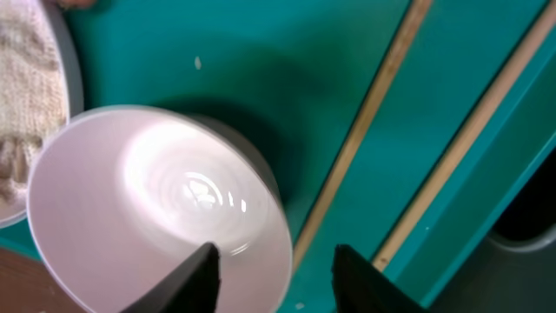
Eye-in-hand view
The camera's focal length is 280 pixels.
- If the camera pans steadily, which direction, right or left, makes the bowl seen at <149, 188> drop out of view soonest?
= right
- To keep clear of the wooden stick seen at <475, 123>, which way should the gripper head, left or right, from the camera's view?
= left
